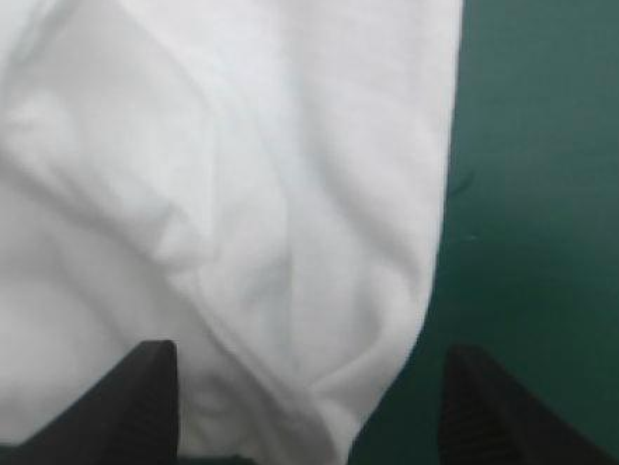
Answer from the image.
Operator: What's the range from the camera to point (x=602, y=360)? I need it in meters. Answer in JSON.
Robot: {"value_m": 0.147}
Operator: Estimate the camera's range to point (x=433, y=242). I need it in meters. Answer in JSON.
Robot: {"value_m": 0.139}
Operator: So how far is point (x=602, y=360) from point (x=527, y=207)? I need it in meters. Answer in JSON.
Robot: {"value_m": 0.036}
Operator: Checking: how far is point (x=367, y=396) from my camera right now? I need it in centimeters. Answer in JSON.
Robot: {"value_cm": 14.5}
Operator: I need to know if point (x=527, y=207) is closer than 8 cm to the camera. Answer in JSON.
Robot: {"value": false}
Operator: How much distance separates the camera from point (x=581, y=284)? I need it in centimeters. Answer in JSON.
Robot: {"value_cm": 14.4}
